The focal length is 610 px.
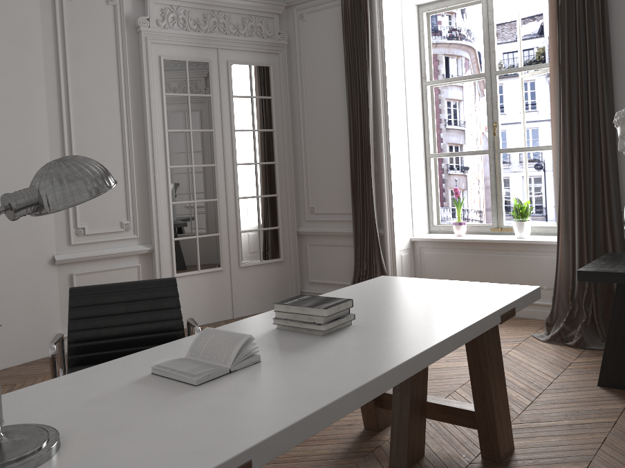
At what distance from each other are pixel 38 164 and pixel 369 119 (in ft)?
9.58

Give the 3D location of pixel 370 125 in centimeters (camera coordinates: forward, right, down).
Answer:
(568, 54, -101)

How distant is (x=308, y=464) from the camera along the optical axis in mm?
2956

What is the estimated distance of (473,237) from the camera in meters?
5.74

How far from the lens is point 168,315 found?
2.78 meters

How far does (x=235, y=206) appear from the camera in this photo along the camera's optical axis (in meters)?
5.97

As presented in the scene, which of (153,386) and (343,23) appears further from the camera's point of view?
(343,23)

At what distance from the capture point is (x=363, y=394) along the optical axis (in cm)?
180

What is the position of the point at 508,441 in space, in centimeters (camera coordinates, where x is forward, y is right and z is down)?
(295, 91, 96)

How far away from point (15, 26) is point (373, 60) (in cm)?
310

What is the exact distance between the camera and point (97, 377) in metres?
1.98

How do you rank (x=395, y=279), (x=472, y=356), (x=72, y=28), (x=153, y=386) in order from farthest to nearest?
(x=72, y=28), (x=395, y=279), (x=472, y=356), (x=153, y=386)

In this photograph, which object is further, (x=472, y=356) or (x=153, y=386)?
(x=472, y=356)

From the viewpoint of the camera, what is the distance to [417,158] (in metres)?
6.11

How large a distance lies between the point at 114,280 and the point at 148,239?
18.3 inches

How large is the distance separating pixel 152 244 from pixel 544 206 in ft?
17.9

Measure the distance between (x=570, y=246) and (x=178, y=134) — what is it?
3.46m

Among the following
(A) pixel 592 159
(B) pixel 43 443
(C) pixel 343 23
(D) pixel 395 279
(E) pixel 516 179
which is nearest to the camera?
(B) pixel 43 443

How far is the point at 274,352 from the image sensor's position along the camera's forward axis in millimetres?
2166

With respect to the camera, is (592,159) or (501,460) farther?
(592,159)

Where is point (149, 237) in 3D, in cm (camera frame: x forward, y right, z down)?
(551, -147, 3)

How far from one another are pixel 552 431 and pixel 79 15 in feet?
15.2

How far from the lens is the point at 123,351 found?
2.72m
